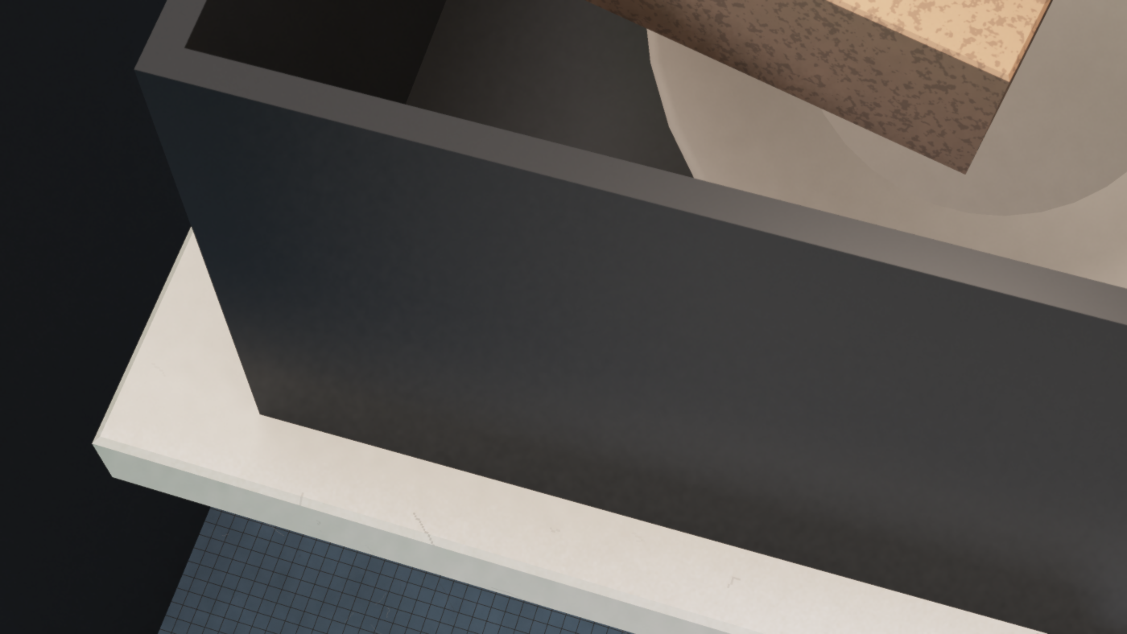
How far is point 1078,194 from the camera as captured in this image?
0.47 meters

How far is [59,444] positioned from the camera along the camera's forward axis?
1108 mm

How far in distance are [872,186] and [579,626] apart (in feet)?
3.33

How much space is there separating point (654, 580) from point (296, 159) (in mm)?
175

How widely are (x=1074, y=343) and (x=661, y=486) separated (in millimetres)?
147

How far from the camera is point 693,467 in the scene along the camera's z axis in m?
0.43

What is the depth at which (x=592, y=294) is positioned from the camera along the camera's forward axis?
0.36 meters

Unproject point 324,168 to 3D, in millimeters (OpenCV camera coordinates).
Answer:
(-48, -30, 349)

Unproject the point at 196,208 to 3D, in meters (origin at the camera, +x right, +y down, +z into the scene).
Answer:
(-0.080, -0.024, 0.382)

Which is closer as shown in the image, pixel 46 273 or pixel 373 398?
pixel 373 398

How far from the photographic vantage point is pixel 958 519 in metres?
0.41

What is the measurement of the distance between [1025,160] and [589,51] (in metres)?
0.14

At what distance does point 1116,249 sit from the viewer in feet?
1.52

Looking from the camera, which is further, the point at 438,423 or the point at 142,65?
the point at 438,423

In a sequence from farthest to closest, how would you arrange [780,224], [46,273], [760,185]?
1. [46,273]
2. [760,185]
3. [780,224]

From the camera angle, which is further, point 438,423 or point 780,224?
point 438,423

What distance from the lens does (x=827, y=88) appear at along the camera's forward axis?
0.39 m

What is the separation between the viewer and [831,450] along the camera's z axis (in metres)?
0.40

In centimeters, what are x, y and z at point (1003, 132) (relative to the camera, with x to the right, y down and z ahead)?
(11.8, -4.9, 46.8)

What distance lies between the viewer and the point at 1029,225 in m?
0.47

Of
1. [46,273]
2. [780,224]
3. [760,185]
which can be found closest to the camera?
[780,224]

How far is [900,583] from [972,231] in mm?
95

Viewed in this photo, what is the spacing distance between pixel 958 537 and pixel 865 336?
98mm
